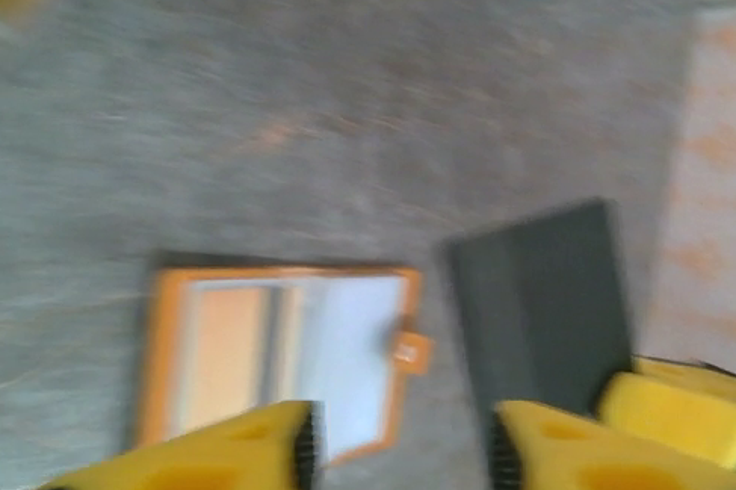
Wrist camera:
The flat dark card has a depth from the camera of 16 centimeters.
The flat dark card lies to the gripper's right.
